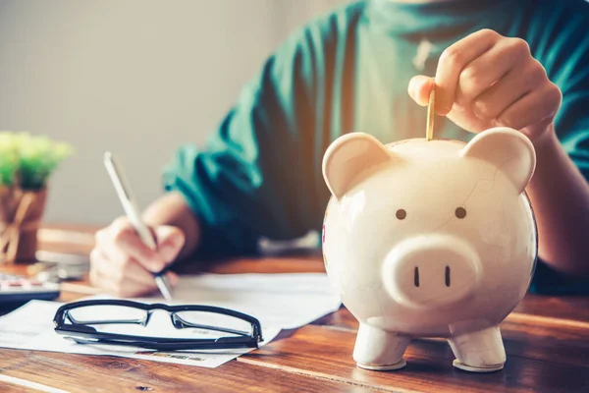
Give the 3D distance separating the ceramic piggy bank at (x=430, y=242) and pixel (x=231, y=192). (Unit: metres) 0.505
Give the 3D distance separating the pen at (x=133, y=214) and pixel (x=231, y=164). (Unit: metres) 0.239
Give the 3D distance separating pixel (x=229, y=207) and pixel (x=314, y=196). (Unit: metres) 0.105
